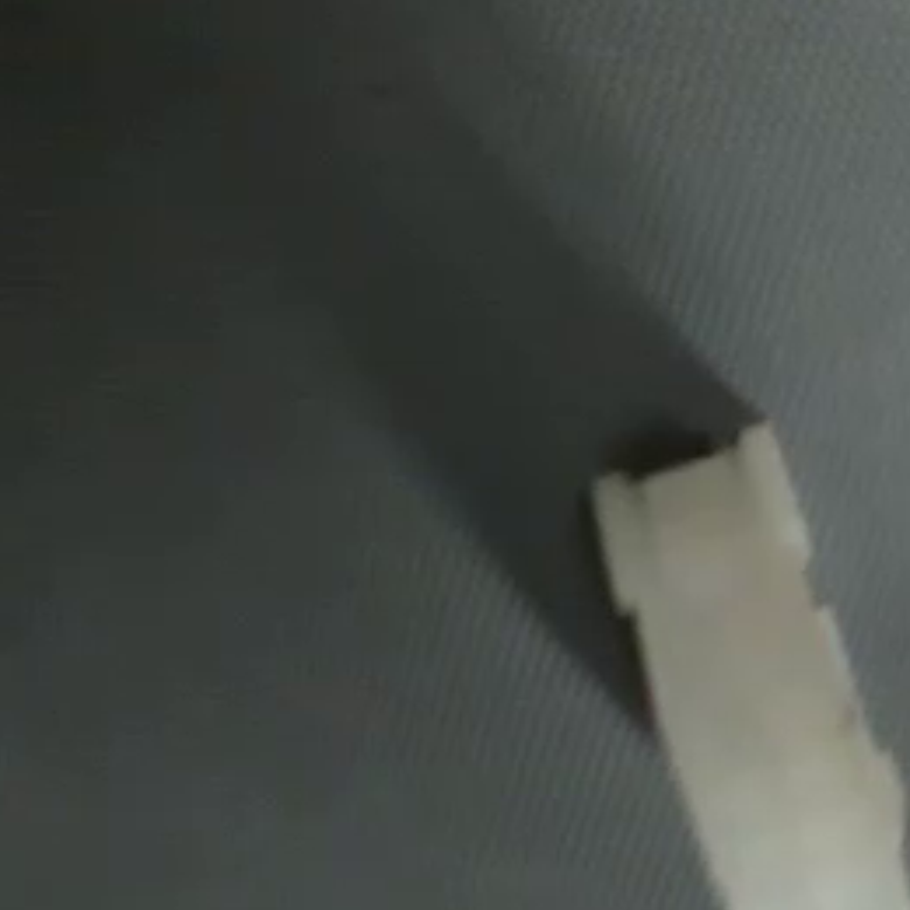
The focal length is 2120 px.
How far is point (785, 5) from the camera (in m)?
0.121
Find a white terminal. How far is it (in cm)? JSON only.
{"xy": [796, 799], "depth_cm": 11.6}
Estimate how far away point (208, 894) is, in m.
0.140
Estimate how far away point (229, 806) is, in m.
0.137
